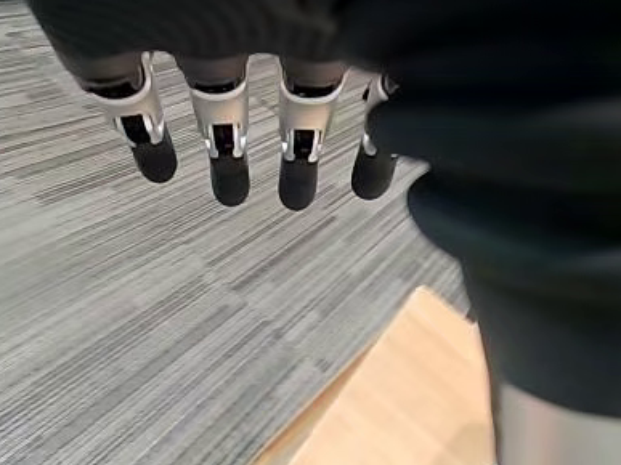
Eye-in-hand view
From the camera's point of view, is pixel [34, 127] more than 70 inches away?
No
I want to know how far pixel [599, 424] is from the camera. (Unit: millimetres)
67 millimetres
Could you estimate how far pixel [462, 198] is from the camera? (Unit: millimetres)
67 millimetres
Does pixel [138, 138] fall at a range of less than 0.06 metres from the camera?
No
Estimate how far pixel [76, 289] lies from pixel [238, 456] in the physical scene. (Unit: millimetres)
345 millimetres
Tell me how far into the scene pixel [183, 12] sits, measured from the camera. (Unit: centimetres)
7.5 centimetres
